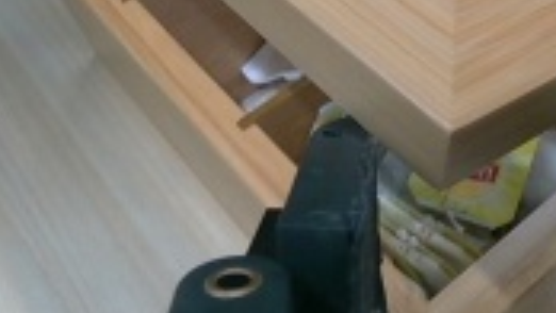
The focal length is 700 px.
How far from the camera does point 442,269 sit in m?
0.155

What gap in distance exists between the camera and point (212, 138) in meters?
0.181

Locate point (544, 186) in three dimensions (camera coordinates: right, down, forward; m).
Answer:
(0.067, 0.008, 0.166)

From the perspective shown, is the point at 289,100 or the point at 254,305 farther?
the point at 289,100

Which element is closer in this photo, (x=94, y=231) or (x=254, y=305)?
(x=254, y=305)

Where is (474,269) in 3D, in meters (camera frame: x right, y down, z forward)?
(0.041, 0.024, 0.142)

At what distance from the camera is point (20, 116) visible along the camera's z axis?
0.313 meters

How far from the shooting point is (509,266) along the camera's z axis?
0.140 metres

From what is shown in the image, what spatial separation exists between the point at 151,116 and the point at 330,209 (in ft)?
0.696

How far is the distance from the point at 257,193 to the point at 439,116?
0.291 ft

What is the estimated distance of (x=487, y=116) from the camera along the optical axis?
0.084 meters

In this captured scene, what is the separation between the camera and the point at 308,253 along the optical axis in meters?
0.073

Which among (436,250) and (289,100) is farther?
(289,100)

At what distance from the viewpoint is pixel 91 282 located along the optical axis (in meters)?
0.255

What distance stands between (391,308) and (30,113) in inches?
8.54

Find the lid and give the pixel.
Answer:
[378, 11]

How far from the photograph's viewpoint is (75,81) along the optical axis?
1.048 ft

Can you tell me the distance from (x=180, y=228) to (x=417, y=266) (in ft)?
0.397
